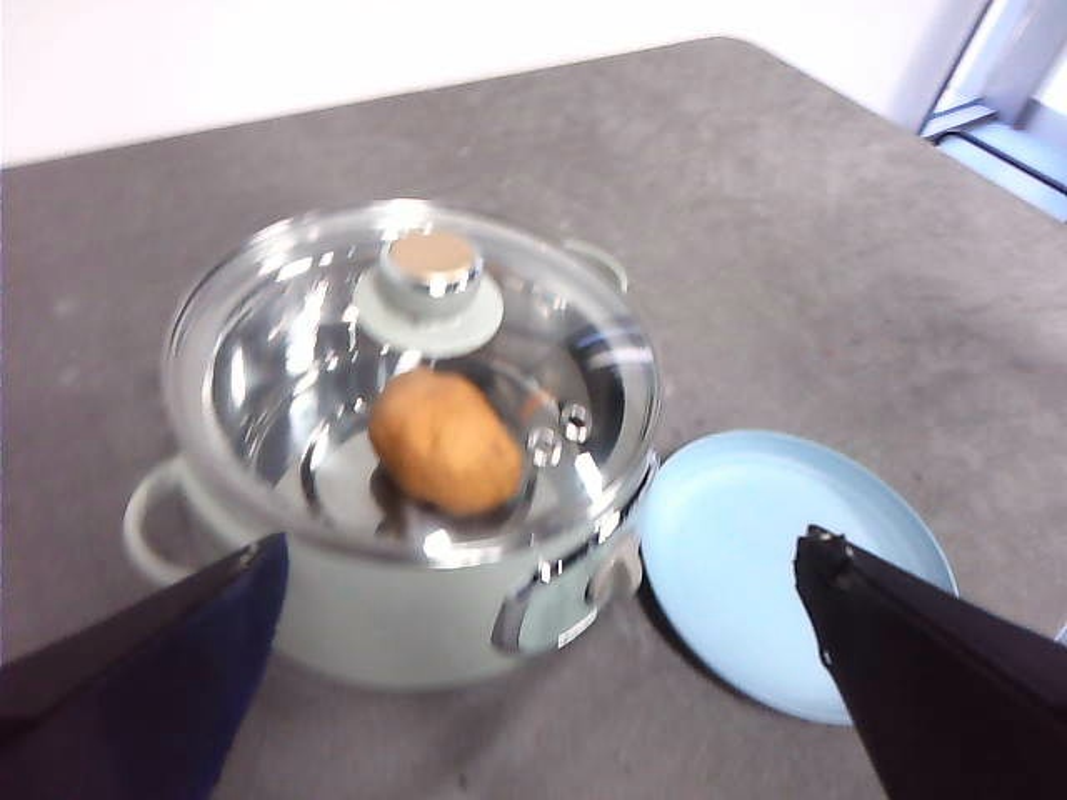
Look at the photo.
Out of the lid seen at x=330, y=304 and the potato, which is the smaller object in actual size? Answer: potato
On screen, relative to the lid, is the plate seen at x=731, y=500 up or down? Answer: down
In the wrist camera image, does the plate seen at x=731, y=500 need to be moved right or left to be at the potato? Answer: left
